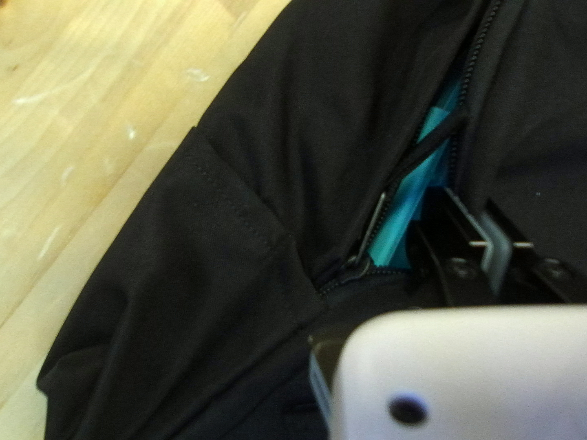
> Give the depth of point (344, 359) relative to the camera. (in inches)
Somewhere near 3.4 in.
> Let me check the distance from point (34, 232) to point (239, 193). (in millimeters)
104 mm or so.
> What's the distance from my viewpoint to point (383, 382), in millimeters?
Point (383, 382) sits about 76 mm away.
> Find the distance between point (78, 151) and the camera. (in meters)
Point (78, 151) sits about 0.199 m away.
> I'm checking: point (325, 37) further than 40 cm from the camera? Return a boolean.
False
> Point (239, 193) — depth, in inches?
It's about 7.5 in away.
